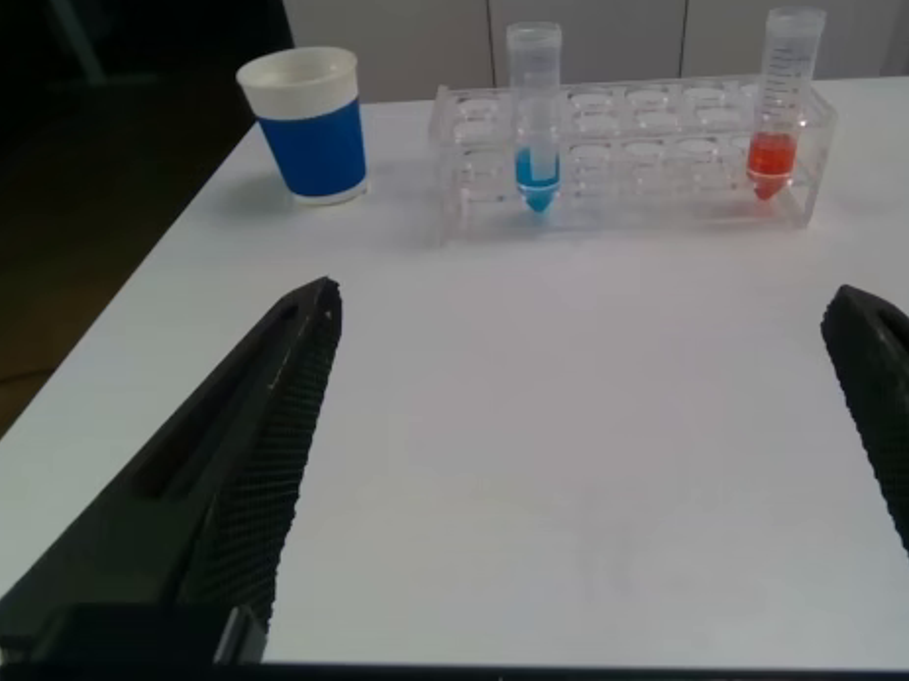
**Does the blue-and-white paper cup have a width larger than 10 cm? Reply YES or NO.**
NO

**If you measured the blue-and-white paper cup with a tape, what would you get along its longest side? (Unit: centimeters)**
10.6 cm

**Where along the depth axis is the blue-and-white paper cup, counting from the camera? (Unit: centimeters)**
39.4 cm

